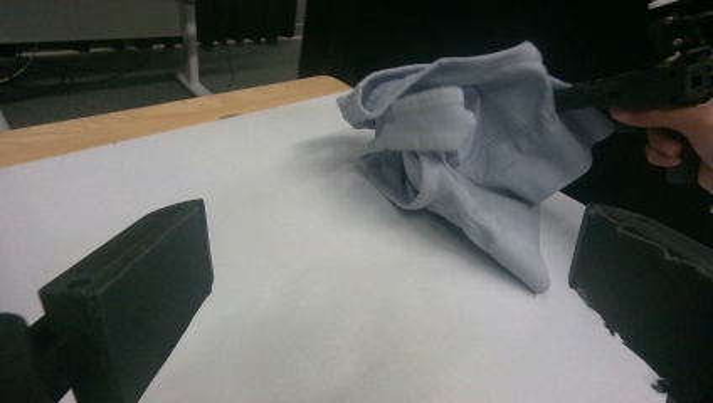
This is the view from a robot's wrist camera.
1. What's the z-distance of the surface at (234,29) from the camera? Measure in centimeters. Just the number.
223.5
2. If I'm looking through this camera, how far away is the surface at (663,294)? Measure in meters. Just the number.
0.067
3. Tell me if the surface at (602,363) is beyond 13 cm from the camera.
Yes
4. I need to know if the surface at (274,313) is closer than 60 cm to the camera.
Yes
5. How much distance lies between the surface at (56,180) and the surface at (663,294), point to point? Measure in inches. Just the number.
15.9
